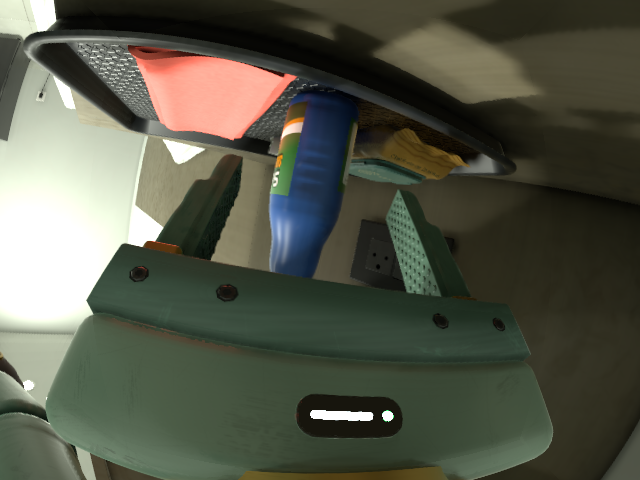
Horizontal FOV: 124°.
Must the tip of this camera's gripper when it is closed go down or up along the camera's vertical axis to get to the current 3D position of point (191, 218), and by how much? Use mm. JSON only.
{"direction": "down", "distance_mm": 20}

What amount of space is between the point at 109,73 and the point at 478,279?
1.391 feet

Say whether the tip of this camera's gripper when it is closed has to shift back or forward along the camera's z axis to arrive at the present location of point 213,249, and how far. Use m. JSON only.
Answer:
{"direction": "back", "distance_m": 0.042}

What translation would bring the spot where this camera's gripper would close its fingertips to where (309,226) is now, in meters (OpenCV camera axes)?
(-0.006, 0.018, 0.035)

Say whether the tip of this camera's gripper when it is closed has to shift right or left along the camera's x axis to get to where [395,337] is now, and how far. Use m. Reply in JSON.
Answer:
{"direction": "right", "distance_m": 0.017}

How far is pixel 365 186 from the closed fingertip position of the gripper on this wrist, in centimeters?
31.5

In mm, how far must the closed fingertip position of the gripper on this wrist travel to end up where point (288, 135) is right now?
55

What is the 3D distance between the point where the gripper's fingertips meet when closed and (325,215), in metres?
0.036

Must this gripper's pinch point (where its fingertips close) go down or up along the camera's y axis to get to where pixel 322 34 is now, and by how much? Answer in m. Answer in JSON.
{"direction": "up", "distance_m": 0.069}

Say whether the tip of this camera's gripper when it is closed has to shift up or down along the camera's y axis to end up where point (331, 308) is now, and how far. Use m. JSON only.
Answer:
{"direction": "down", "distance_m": 0.042}

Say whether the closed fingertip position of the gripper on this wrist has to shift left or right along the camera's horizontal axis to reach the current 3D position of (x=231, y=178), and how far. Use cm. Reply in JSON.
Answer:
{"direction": "left", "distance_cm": 3.7}

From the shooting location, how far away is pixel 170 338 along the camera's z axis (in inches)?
1.86

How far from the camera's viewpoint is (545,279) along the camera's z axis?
0.258 m

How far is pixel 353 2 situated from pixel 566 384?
15.22 inches

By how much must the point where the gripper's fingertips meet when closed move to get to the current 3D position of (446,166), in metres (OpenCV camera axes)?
(0.114, -0.039, 0.093)

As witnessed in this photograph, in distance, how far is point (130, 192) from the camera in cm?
228.3

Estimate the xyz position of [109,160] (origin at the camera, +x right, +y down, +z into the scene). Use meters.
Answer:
(-1.854, -0.700, 2.080)

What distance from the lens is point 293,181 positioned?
179mm

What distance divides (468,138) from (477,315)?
0.425 ft

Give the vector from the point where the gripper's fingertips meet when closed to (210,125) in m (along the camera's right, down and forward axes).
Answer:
(-0.113, -0.092, 0.126)
